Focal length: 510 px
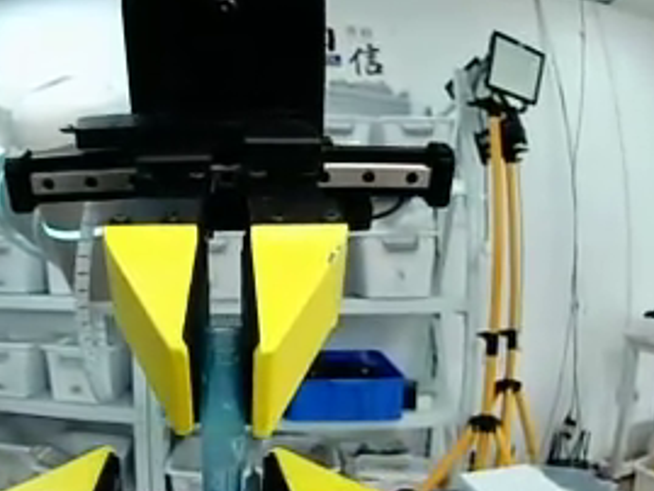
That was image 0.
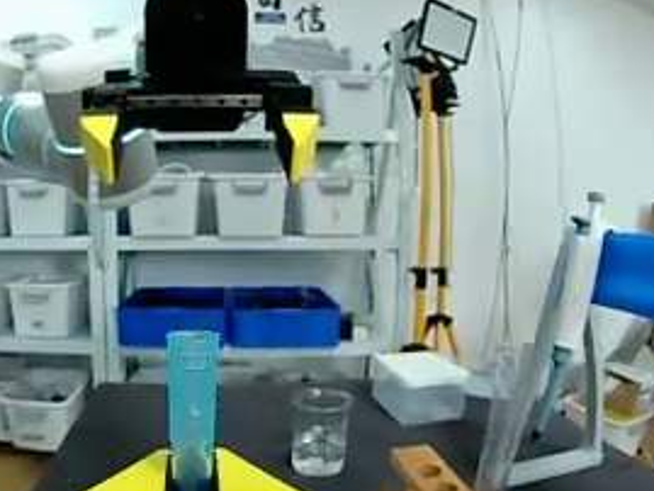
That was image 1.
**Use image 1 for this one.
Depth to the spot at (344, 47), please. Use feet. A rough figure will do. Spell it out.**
Eight feet

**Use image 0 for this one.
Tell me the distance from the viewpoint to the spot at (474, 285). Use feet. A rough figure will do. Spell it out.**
Six feet

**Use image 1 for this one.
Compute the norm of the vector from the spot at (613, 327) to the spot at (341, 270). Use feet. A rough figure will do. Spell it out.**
Six feet

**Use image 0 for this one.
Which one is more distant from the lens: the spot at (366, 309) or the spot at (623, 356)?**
The spot at (623, 356)

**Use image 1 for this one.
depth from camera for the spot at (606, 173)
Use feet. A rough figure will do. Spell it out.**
Ten feet

